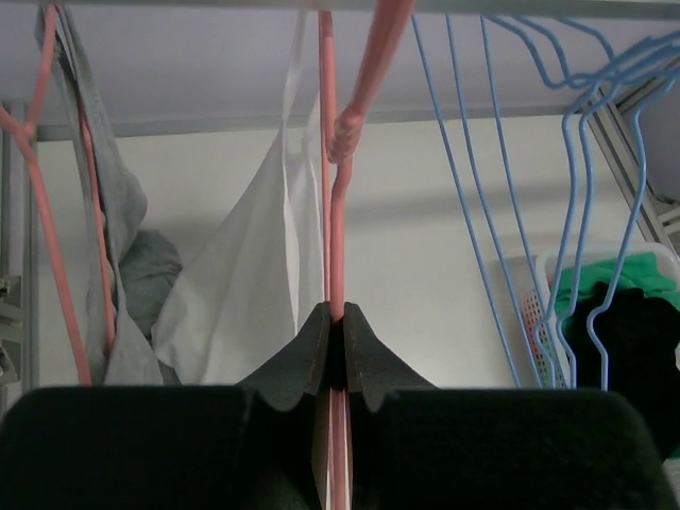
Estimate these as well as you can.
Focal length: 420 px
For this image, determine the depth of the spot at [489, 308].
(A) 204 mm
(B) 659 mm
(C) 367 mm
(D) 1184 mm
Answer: B
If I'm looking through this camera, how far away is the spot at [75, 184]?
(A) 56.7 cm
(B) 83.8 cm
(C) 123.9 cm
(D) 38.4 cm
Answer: A
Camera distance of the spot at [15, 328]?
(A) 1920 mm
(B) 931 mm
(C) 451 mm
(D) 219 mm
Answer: C
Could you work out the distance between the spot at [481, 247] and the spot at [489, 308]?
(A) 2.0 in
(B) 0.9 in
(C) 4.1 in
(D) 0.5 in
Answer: C
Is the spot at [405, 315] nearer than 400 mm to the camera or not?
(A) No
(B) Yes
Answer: A
